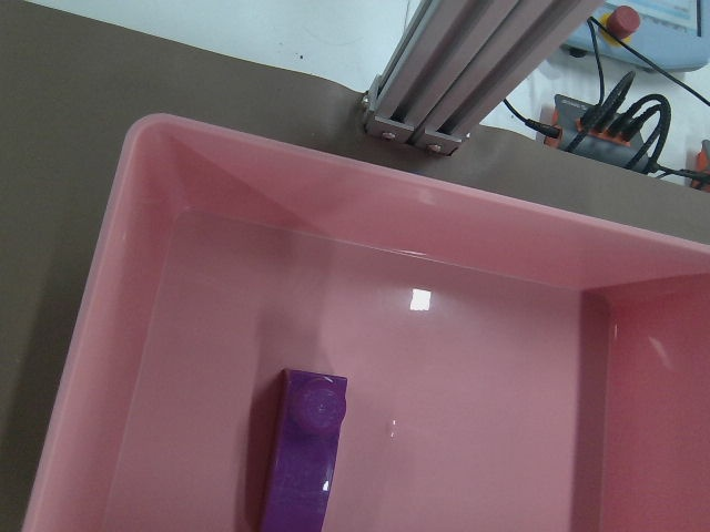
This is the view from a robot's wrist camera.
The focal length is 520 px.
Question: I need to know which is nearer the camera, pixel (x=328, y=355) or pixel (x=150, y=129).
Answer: Pixel (x=150, y=129)

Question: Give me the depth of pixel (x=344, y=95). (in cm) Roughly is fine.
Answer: 35cm

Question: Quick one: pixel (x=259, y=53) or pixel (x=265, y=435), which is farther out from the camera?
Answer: Pixel (x=259, y=53)

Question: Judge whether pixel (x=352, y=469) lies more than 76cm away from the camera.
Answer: No

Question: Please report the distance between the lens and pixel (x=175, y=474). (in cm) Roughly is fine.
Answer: 28cm

